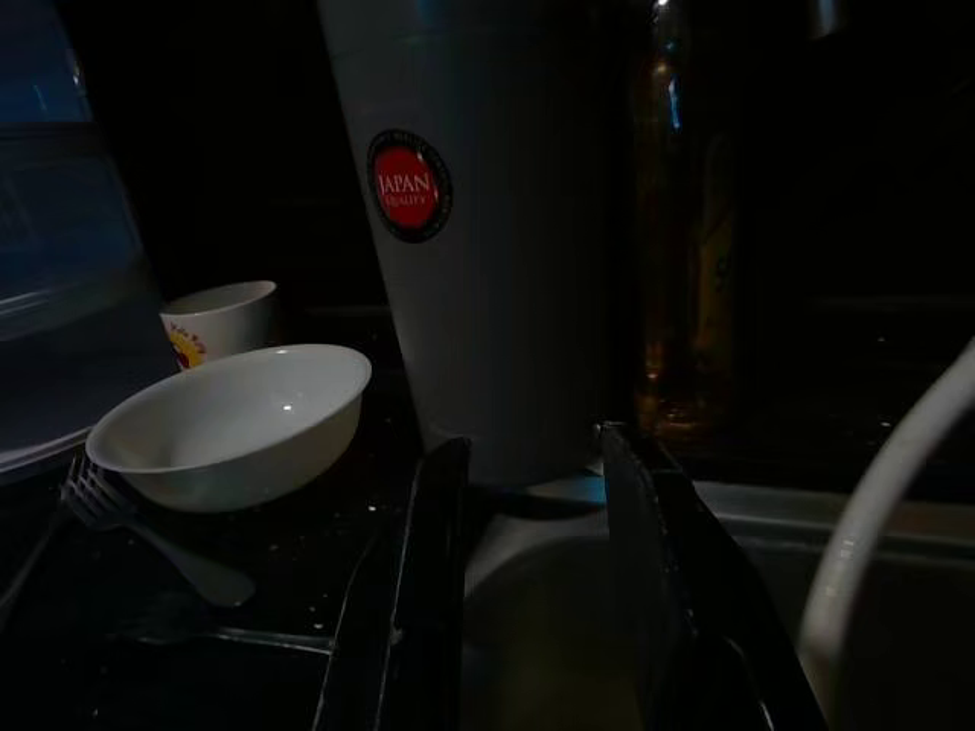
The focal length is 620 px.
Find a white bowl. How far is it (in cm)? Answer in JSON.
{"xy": [229, 434], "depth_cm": 39.2}
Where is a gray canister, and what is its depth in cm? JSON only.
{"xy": [468, 98], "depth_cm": 25.1}
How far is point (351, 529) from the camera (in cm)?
30.5
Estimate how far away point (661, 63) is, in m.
0.278
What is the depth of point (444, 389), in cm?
31.5
